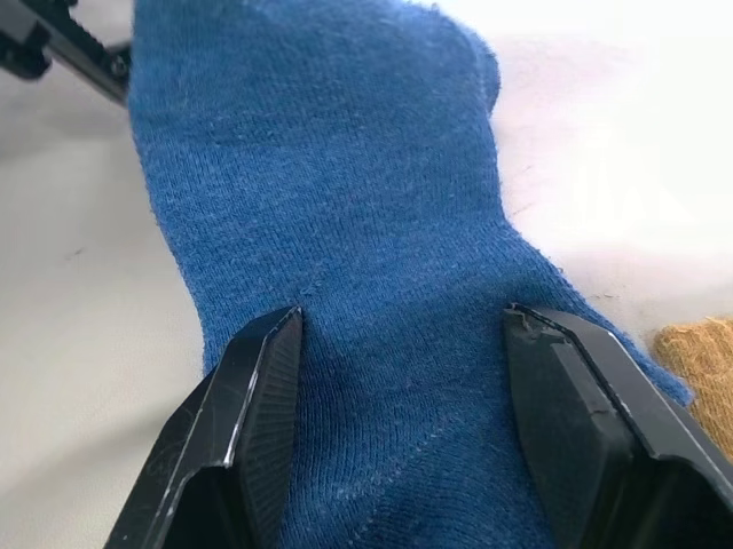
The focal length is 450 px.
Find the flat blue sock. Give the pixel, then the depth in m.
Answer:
[367, 229], 0.107 m

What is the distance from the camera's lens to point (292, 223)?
4.14 inches

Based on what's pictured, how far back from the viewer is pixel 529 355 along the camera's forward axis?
8.2cm

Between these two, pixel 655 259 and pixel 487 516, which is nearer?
pixel 487 516

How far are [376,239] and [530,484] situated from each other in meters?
0.06

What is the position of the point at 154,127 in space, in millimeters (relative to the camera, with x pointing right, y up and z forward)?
(-51, 37, 111)

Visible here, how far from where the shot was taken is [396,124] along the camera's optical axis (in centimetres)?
11.0

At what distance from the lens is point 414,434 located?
89 millimetres

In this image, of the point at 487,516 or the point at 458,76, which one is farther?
the point at 458,76

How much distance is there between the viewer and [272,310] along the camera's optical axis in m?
0.10

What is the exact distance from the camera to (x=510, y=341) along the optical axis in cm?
9.1

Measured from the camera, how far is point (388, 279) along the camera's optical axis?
102 mm

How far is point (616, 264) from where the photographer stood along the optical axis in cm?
11.7

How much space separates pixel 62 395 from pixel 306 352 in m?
0.06

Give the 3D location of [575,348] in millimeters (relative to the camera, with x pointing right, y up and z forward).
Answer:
(35, -12, 73)

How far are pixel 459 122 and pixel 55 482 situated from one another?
12.5 centimetres

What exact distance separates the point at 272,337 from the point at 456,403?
0.04m
